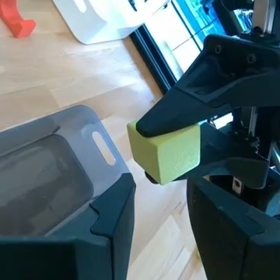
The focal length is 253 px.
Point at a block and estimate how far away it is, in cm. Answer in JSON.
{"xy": [166, 152], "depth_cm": 14.8}
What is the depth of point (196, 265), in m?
0.545
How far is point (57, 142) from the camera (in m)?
0.411
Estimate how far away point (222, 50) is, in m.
0.169
